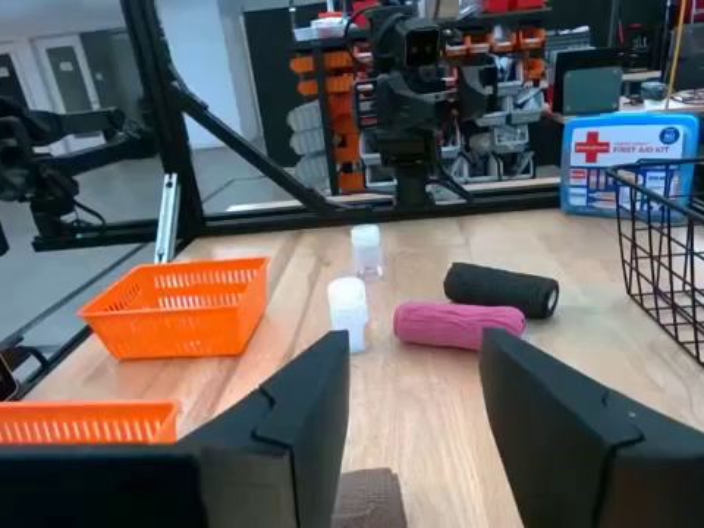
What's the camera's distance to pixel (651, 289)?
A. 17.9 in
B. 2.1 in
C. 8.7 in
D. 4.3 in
A

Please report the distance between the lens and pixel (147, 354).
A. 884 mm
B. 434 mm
B

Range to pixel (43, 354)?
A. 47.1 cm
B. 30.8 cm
A

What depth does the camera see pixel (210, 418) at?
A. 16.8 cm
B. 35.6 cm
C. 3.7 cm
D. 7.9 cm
B

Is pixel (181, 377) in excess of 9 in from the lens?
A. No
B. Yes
B

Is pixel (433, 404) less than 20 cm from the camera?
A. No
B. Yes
A

